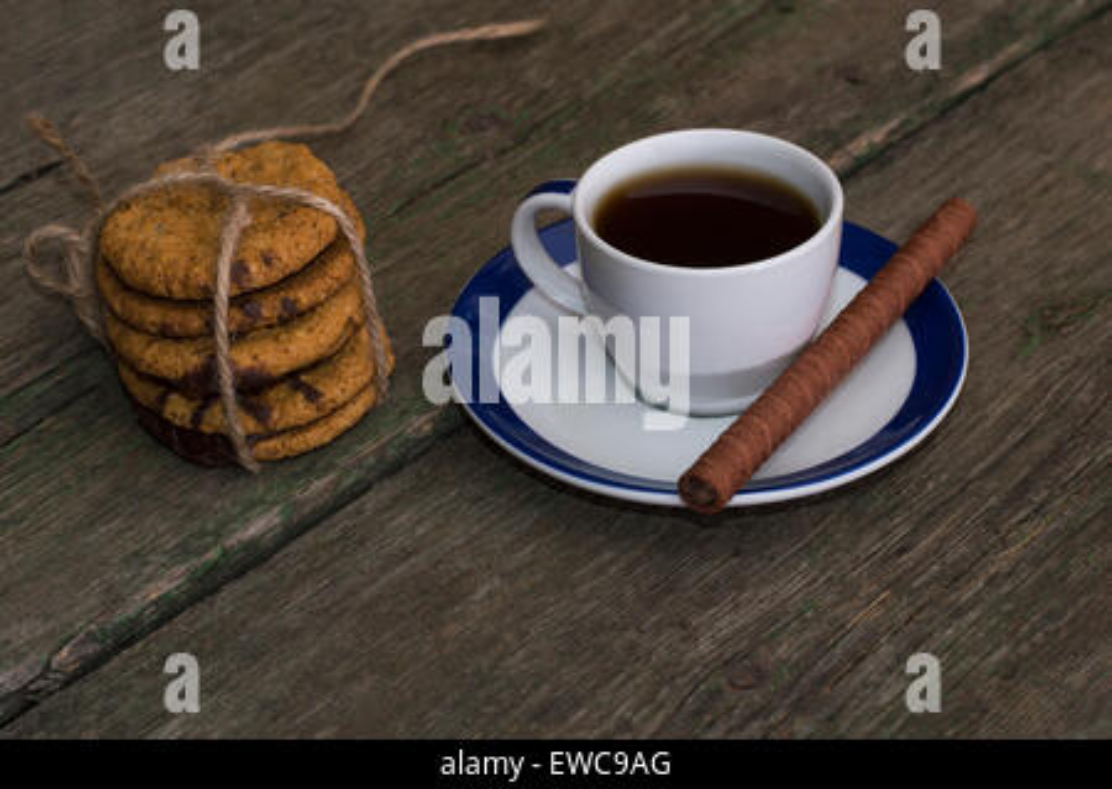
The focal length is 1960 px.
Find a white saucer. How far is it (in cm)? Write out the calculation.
Position in the image: (663, 456)
Edge pixels: (460, 401), (960, 387)
Size in pixels = sqrt((960 - 460)^2 + (401 - 387)^2) = 500 px
True size: about 14.3 cm
Distance from the camera = focal length * true size / size in pixels = 1960 * 14.3 / 500 = 56.1 cm
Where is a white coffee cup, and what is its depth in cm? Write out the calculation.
Position in the image: (703, 295)
Edge pixels: (515, 213), (824, 305)
Size in pixels = sqrt((824 - 515)^2 + (305 - 213)^2) = 322 px
True size: about 9.2 cm
Distance from the camera = focal length * true size / size in pixels = 1960 * 9.2 / 322 = 56.0 cm
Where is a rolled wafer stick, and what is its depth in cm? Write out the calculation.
Position in the image: (826, 362)
Edge pixels: (688, 505), (972, 206)
Size in pixels = sqrt((972 - 688)^2 + (505 - 206)^2) = 412 px
True size: about 11.7 cm
Distance from the camera = focal length * true size / size in pixels = 1960 * 11.7 / 412 = 55.7 cm
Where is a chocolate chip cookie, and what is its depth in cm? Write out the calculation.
Position in the image: (270, 399)
Edge pixels: (139, 404), (389, 372)
Size in pixels = sqrt((389 - 139)^2 + (404 - 372)^2) = 252 px
True size: about 7.3 cm
Distance from the camera = focal length * true size / size in pixels = 1960 * 7.3 / 252 = 56.8 cm
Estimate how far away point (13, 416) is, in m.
0.602
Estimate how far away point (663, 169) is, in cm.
59.2
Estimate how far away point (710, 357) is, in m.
0.557
